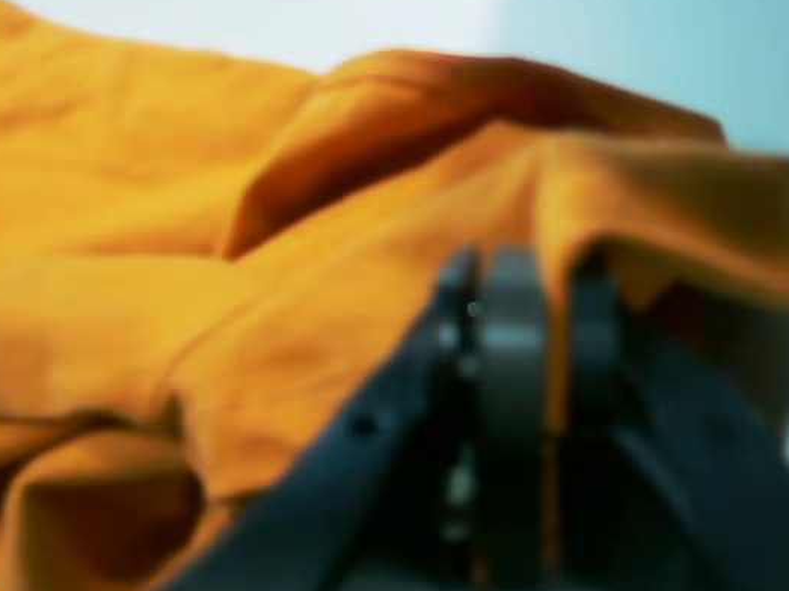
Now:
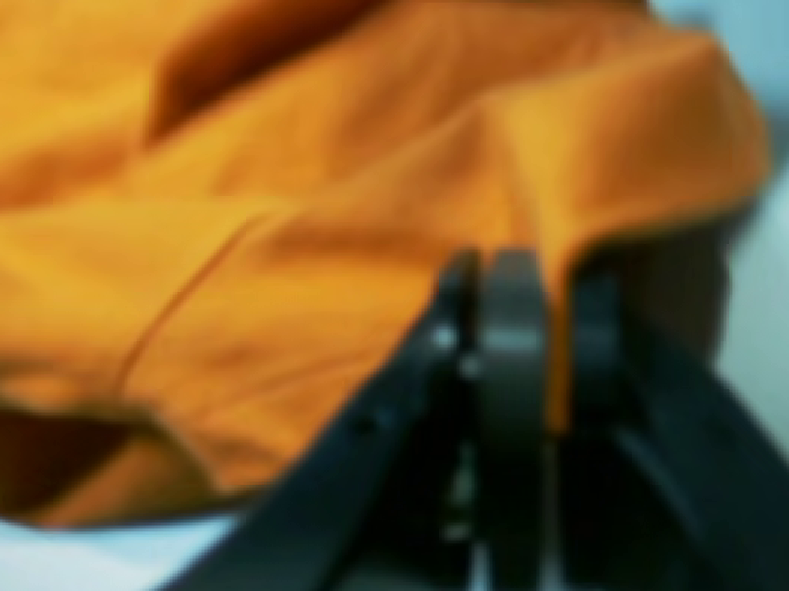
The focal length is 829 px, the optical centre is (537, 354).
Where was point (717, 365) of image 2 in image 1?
hidden
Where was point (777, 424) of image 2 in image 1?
out of view
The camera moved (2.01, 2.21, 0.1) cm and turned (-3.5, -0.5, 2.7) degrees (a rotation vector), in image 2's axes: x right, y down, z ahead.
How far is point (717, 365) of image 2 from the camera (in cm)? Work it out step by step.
In image 1: hidden, so can't triangulate
Depth ≈ 20.3 cm
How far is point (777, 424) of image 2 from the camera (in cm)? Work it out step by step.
In image 1: out of view, so can't triangulate
Depth ≈ 19.5 cm
